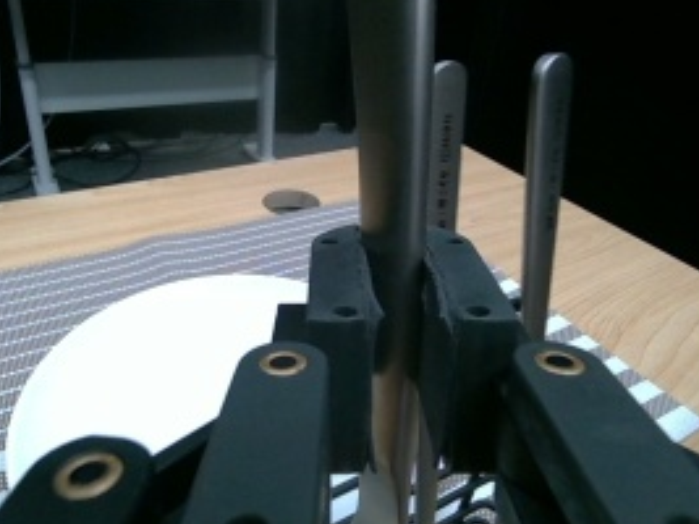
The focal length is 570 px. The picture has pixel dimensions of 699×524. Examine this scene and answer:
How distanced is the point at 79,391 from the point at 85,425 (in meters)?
0.02

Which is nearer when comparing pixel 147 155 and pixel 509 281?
pixel 509 281

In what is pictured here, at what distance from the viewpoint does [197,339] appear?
327 mm

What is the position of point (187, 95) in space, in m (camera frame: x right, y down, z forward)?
(-0.515, -0.527, 1.768)

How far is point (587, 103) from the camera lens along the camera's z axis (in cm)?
128.6

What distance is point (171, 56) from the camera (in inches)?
73.57

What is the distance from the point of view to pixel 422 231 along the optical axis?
0.09 meters

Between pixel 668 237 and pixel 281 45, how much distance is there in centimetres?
153.6

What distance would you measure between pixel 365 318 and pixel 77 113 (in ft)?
6.98

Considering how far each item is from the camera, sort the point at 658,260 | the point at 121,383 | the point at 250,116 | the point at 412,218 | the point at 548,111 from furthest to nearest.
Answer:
the point at 250,116 → the point at 658,260 → the point at 121,383 → the point at 548,111 → the point at 412,218

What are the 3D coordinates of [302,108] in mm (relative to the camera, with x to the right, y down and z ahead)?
(-195, -632, 2320)

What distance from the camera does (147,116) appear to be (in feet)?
6.69

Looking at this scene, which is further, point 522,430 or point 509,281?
point 509,281

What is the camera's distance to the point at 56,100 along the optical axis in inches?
62.25

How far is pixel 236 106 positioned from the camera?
7.101 feet

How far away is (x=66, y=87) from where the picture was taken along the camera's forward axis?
5.214ft

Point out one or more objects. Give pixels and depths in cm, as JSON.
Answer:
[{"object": "small dark round cap", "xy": [291, 200], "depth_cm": 49.5}, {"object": "white plate", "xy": [155, 349], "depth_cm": 31.6}]

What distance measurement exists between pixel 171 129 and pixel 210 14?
0.46 meters
